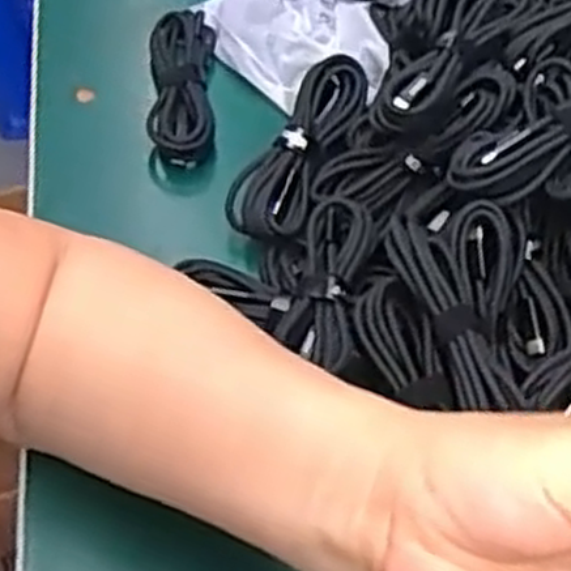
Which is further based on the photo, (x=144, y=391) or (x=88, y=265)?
(x=88, y=265)

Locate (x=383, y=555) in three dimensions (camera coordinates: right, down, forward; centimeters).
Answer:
(2.7, 7.5, 28.1)

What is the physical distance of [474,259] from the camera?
447mm

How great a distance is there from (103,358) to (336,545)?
0.126 metres

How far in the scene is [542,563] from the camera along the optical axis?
0.267m

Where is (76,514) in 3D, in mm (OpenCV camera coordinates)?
(-88, 97, 438)

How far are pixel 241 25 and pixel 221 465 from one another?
0.324m

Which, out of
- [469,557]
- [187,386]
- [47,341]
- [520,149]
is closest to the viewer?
[469,557]

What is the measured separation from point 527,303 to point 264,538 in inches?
7.57

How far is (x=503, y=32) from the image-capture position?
48.3 cm

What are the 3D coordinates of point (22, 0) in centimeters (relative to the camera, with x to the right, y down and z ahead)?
(-36.1, -39.2, 136.0)

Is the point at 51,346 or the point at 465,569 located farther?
the point at 51,346

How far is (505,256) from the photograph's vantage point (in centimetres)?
43.8

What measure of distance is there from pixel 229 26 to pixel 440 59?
6.01 inches

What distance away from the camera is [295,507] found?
30.7 centimetres

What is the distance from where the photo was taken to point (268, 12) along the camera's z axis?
586 mm

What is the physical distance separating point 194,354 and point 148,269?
0.059m

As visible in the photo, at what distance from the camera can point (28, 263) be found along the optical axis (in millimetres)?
388

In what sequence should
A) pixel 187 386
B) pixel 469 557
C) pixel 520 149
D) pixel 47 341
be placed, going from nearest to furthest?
pixel 469 557 < pixel 187 386 < pixel 47 341 < pixel 520 149

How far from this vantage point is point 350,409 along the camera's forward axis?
1.022 ft

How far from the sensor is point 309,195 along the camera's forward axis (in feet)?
1.645

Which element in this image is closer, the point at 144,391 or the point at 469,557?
the point at 469,557
